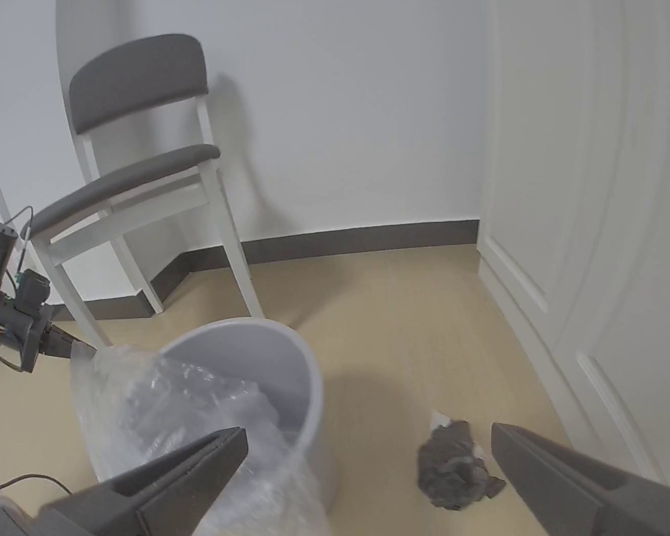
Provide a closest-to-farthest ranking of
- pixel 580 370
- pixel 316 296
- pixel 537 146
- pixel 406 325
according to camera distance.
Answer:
pixel 580 370, pixel 537 146, pixel 406 325, pixel 316 296

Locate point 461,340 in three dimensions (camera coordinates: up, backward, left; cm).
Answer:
(-15.6, -52.5, -27.7)

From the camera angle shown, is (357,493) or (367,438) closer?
(357,493)

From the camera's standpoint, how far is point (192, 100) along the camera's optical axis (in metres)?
0.732

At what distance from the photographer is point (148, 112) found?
29.26 inches

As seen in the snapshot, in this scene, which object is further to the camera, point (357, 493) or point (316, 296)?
point (316, 296)

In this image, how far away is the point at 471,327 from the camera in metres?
0.552

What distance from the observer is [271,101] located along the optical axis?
28.71 inches

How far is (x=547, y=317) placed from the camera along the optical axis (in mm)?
360

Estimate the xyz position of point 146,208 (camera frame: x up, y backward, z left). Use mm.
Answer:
(103, -392, 313)

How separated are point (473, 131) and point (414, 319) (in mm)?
604

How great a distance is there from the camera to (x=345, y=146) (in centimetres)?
77.9

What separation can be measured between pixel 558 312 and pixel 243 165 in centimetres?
91.6

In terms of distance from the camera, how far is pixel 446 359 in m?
0.489

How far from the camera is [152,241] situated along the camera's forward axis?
33.16 inches

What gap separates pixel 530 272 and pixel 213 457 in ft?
1.748

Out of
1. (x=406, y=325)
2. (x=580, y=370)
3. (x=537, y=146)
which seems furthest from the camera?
(x=406, y=325)

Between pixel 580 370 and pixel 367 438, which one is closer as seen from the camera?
pixel 580 370

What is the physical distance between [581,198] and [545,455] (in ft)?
1.237

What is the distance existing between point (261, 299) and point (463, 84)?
878mm

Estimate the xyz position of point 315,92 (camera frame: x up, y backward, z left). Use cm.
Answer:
(51.1, -70.9, 6.7)

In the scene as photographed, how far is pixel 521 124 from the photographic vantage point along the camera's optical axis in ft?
1.264

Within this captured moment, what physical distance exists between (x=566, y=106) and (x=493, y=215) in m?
0.328
